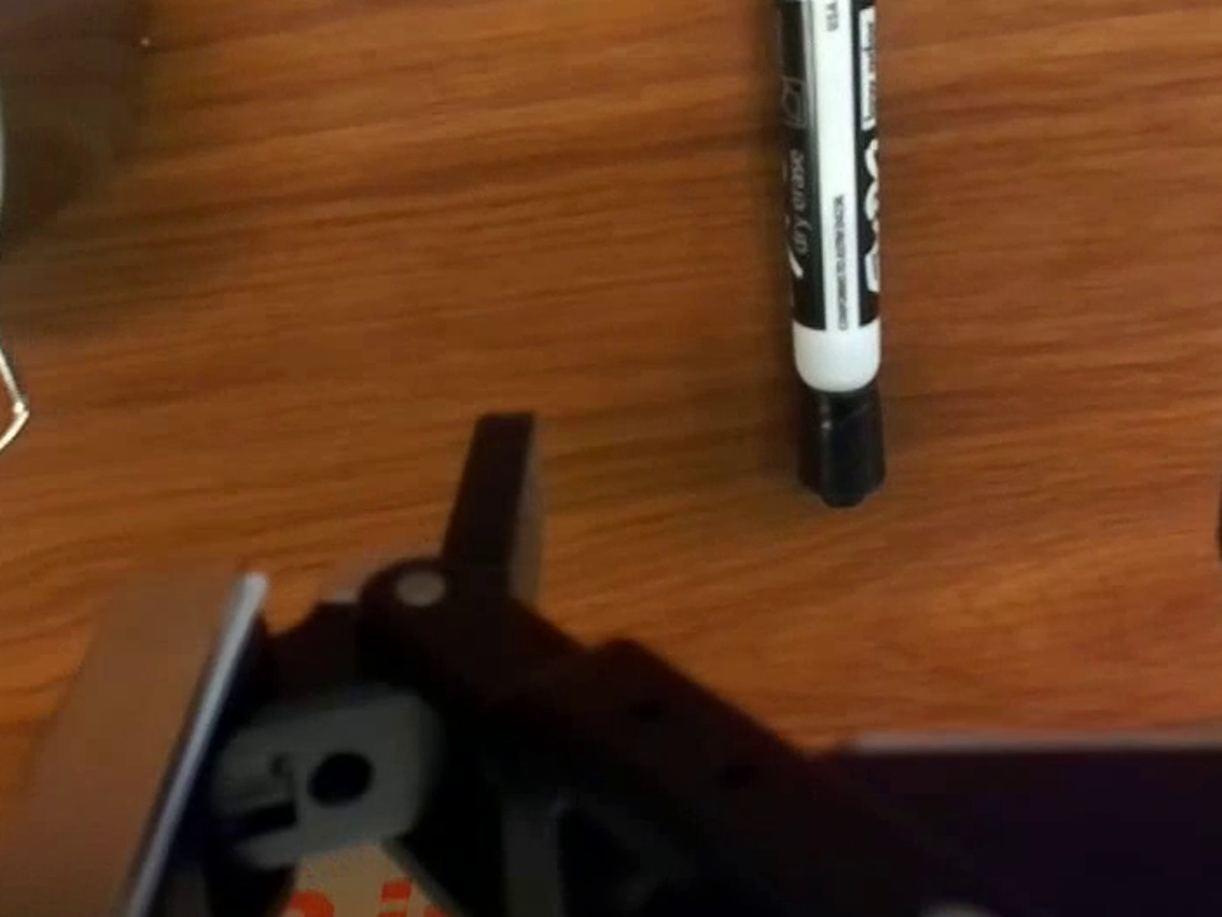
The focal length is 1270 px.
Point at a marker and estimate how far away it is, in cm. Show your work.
Pixel: (832, 195)
Endpoints: (785, 201), (880, 200)
Apparent size = sqrt((880 - 785)^2 + (201 - 200)^2) = 95 px
Physical size ≈ 1.9 cm
Depth = focal length * physical size / apparent size = 1270 * 1.9 / 95 = 25.4 cm
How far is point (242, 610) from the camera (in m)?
0.109
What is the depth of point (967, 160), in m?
0.256
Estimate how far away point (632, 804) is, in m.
0.085
